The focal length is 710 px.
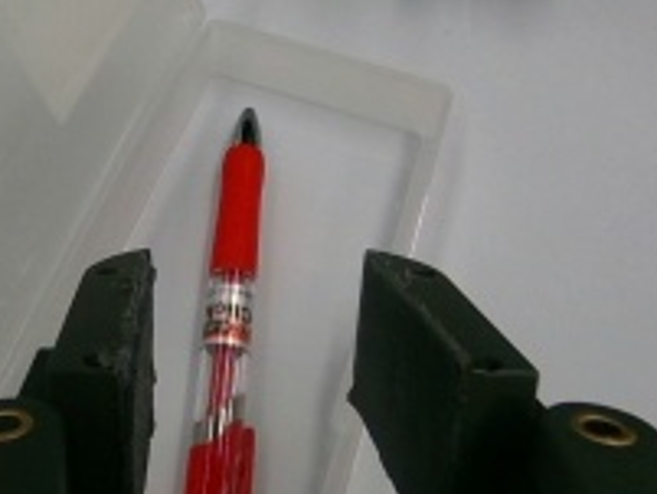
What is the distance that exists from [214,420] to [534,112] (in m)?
0.14

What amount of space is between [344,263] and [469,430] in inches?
4.62

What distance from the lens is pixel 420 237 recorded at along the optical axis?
0.662ft

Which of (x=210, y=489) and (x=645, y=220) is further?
(x=645, y=220)

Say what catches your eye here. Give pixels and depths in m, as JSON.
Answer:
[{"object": "red pen", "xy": [230, 361], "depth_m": 0.163}]

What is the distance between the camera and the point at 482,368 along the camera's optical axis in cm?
7.8

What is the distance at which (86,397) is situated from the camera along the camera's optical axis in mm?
70

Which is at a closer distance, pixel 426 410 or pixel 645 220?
pixel 426 410

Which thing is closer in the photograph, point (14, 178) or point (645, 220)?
point (14, 178)

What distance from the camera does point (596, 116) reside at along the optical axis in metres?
0.23

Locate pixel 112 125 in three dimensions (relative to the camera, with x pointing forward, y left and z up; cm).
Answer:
(18.1, 5.7, 3.2)

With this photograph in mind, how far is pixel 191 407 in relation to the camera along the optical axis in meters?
0.17

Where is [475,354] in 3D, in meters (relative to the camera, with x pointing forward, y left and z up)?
(0.078, -0.015, -0.011)

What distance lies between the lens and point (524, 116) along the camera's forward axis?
231 millimetres

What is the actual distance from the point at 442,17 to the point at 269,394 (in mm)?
144

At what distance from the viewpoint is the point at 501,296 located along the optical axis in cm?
19.7

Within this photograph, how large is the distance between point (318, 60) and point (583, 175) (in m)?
0.09

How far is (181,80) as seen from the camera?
21.4 centimetres
